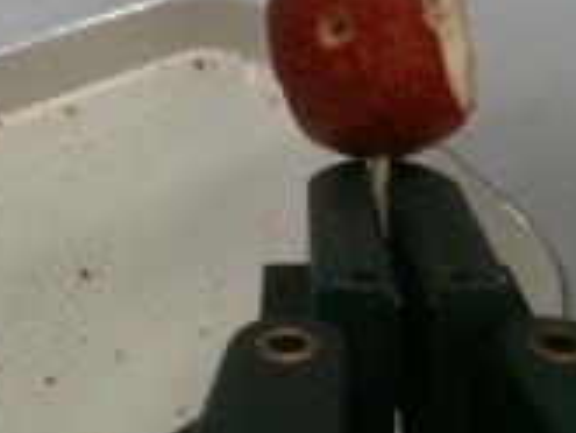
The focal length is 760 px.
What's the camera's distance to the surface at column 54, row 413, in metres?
About 0.159 m from the camera.
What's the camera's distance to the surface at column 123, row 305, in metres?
About 0.178 m from the camera.
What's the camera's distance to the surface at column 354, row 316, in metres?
About 0.077 m from the camera.
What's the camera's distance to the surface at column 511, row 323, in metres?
About 0.073 m from the camera.
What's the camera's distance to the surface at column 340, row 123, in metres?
About 0.090 m from the camera.
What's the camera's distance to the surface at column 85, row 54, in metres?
About 0.218 m from the camera.
